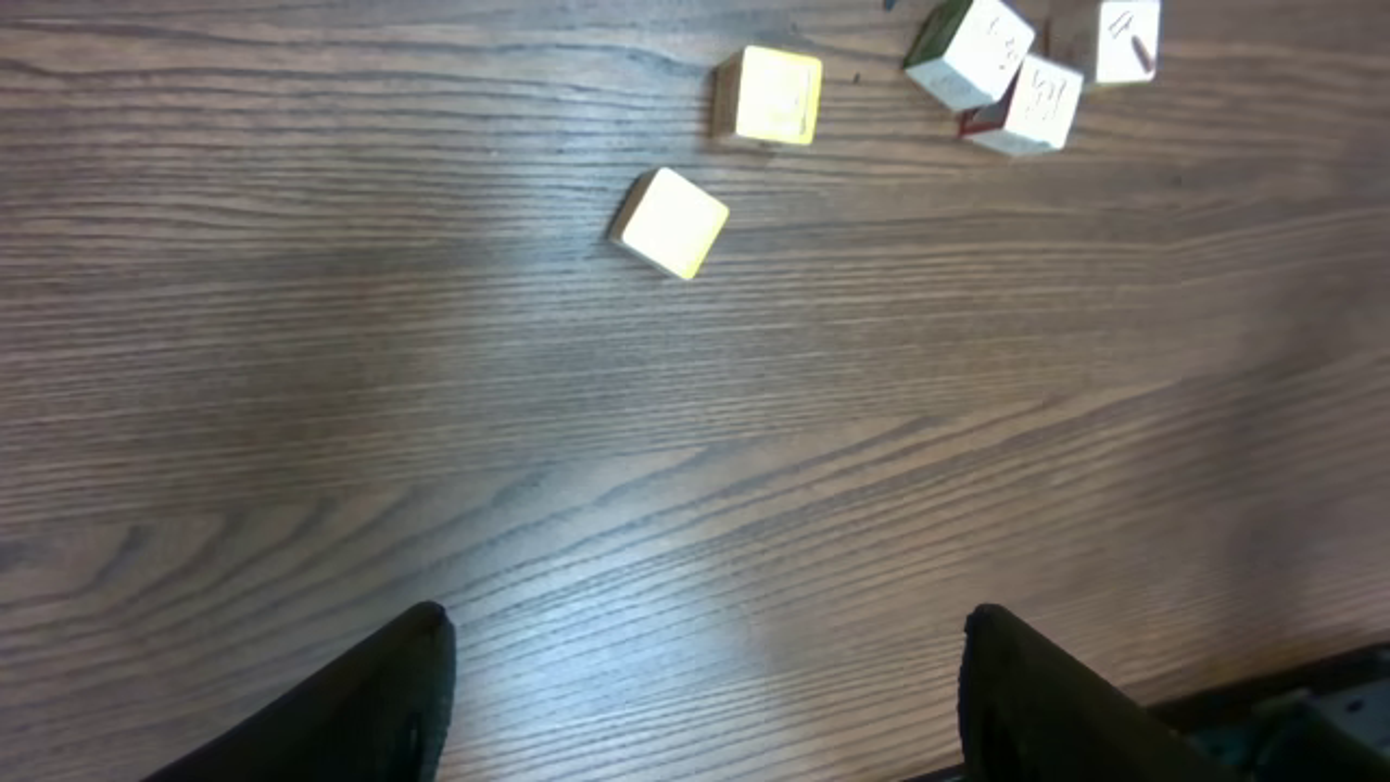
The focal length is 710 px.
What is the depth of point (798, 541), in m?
0.327
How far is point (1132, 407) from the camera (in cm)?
36.3
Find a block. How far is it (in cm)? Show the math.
Position in the image: (667, 224)
Edges: (648, 259), (691, 184)
Span in pixels = √((691 − 648)² + (259 − 184)²) = 86 px
True span ≈ 3.0 cm
Depth = focal length × true span ÷ span in pixels = 710 × 3.0 ÷ 86 = 24.8 cm
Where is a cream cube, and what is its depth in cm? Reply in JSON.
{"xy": [1021, 127], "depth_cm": 27.6}
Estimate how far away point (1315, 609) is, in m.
0.442
